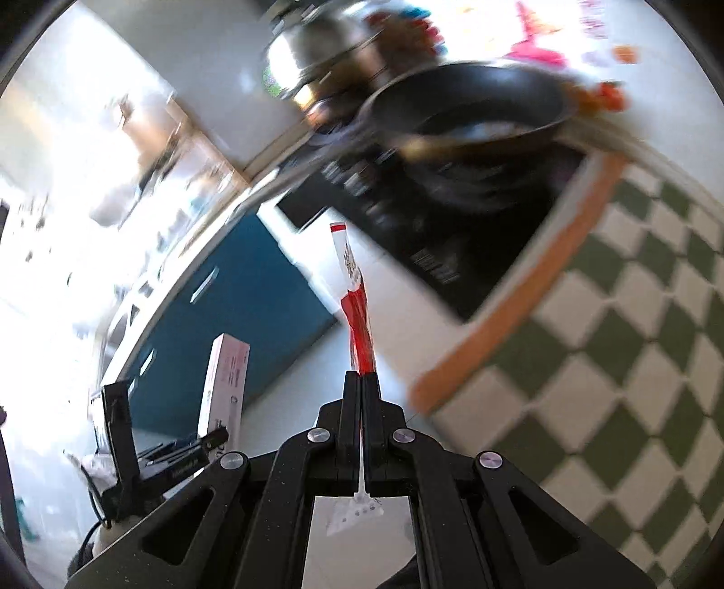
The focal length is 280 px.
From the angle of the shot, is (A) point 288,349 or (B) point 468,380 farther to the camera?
(A) point 288,349

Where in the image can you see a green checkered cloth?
(634, 340)

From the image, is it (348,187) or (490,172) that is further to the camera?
(348,187)

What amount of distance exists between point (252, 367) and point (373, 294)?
0.95 m

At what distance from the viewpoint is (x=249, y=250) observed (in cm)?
80.4

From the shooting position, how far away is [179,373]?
914 mm

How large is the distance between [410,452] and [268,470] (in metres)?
0.04

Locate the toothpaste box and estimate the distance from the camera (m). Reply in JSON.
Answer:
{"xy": [223, 385], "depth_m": 0.331}

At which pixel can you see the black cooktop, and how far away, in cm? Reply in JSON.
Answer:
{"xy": [435, 227], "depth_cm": 36.5}

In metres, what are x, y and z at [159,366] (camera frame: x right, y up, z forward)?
(-0.743, -0.216, 0.833)

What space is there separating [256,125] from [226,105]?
0.401 feet

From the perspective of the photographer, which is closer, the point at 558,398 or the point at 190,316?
the point at 558,398

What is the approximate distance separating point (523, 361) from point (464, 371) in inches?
2.55

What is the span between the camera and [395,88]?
0.34 metres

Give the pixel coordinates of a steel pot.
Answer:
(316,59)

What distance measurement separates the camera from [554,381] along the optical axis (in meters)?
0.23

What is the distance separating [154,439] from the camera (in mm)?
1015

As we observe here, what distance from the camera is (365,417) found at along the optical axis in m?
0.09

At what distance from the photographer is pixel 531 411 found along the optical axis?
22.6cm

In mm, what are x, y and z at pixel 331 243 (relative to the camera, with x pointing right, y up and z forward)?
(-47, 102, 441)

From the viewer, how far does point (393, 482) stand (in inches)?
2.65

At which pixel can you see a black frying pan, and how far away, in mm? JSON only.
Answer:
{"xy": [475, 109], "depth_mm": 354}
